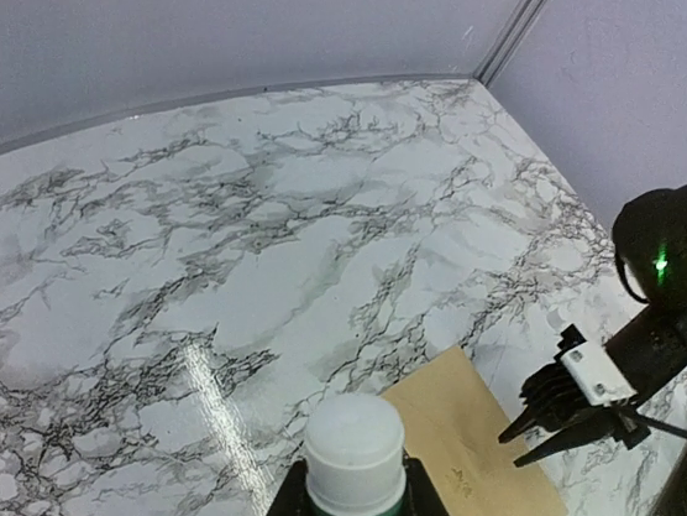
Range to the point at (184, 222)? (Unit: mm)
Roughly 380 millimetres
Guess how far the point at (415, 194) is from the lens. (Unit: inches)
Roughly 19.3 inches
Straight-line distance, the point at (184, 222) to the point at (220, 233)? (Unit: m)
Roughly 0.037 metres
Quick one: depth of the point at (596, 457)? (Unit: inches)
Roughly 14.5 inches
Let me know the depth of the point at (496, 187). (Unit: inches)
Roughly 21.6 inches
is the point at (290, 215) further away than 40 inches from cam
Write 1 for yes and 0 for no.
0
